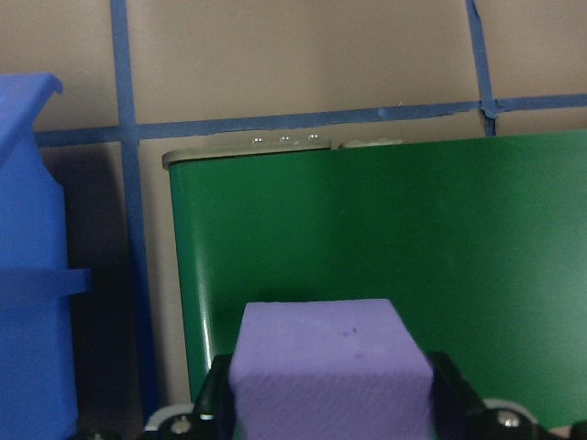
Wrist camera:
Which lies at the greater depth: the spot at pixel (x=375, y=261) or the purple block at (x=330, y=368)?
the spot at pixel (x=375, y=261)
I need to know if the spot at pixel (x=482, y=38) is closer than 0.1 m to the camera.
no
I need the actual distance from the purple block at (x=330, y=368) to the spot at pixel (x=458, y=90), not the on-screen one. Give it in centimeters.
23.6 cm
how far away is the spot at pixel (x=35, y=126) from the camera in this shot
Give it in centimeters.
26.0 cm
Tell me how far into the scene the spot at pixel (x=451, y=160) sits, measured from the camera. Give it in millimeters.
217 mm
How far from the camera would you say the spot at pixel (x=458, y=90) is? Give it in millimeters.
295 mm
